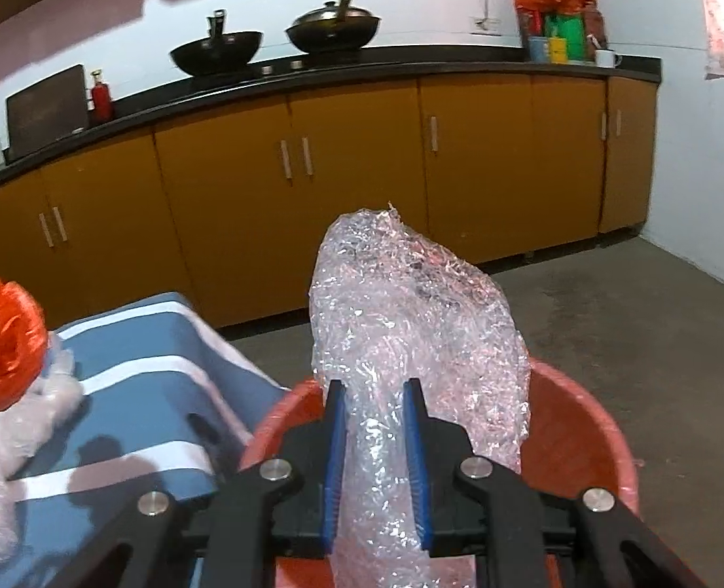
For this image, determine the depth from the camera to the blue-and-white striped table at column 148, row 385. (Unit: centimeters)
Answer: 35
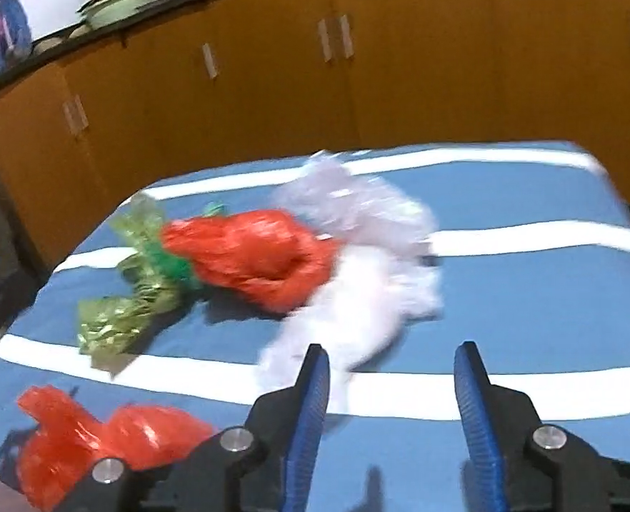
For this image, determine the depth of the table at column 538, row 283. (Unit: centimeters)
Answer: 25
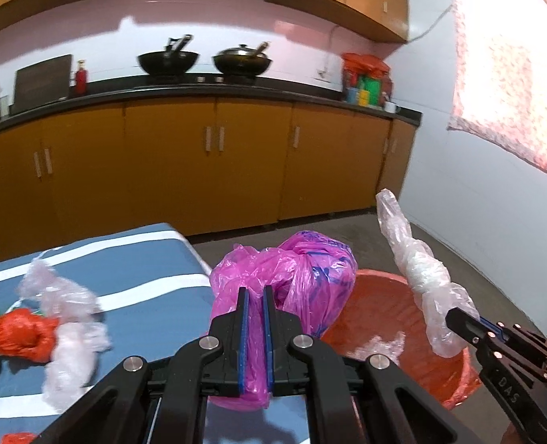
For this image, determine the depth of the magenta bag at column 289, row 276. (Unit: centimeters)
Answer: 12
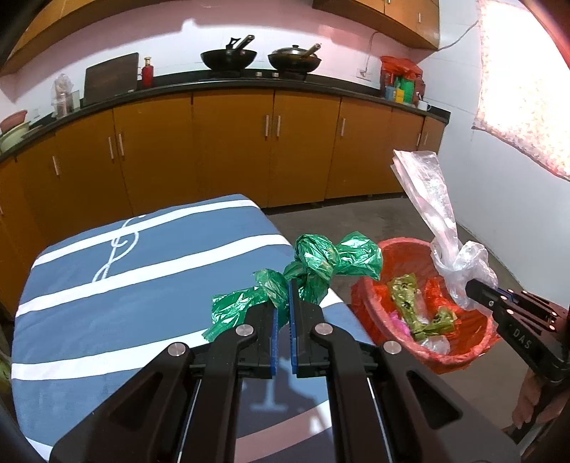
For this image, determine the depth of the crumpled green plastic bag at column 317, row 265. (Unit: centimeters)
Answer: 13
